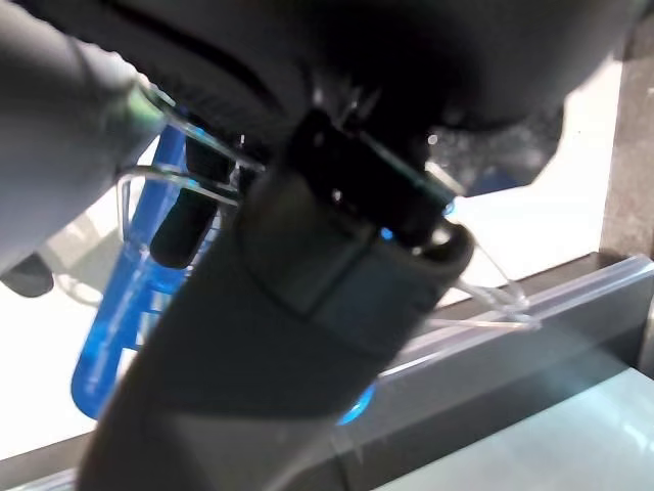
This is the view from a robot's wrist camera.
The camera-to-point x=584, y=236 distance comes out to 0.75 m.
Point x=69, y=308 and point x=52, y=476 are 0.29 m apart.
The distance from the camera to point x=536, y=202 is 0.68 m.
